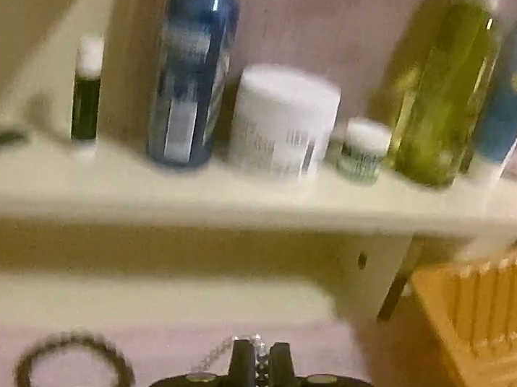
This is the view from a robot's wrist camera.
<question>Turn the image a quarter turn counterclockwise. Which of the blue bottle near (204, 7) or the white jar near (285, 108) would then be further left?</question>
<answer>the blue bottle</answer>
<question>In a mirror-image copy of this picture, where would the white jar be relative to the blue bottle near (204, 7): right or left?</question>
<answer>left</answer>
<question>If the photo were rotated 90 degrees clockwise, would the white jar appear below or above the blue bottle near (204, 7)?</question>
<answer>below</answer>
